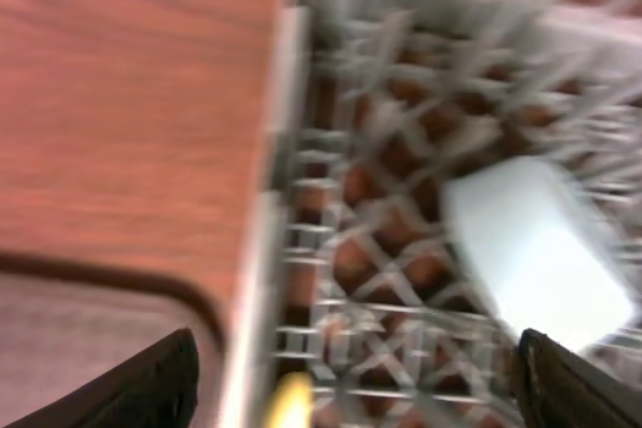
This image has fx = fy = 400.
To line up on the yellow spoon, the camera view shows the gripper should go down.
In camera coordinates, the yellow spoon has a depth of 9.0 inches.
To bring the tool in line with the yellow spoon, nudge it left.
